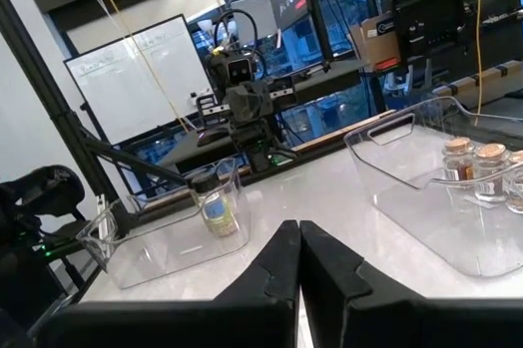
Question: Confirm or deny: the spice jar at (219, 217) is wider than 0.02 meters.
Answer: Yep.

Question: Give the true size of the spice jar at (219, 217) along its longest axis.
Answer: Lengthwise, the spice jar at (219, 217) comes in at around 0.112 meters.

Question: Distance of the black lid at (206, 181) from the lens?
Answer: The distance from the camera to the black lid at (206, 181) is 0.534 meters.

